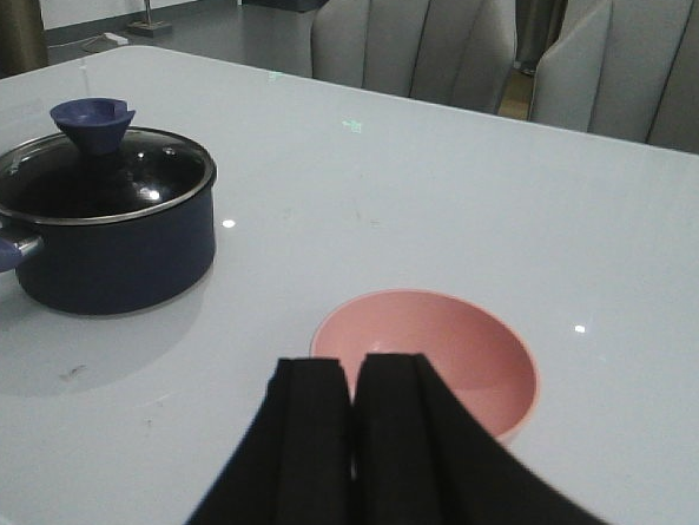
Going by depth from the camera, is the point at column 131, row 194 the nearer one relative to the point at column 134, row 445?
A) No
B) Yes
Answer: A
does the camera sit more than 30 centimetres from the point at column 638, row 233
A) Yes
B) No
Answer: A
Does the point at column 628, row 148 or the point at column 363, row 336 sit farther from the camera?
A) the point at column 628, row 148
B) the point at column 363, row 336
Answer: A
Identify the one closer to the camera: the point at column 495, row 32 or the point at column 175, row 227.
A) the point at column 175, row 227
B) the point at column 495, row 32
Answer: A
Please give distance of the point at column 495, row 32 from the point at column 134, row 445.
A) 65.7 centimetres
B) 114.5 centimetres
Answer: B
Report the point-to-point distance between the point at column 363, row 336 and the point at column 638, row 233.
A) 37.0 centimetres
B) 58.2 centimetres
Answer: A
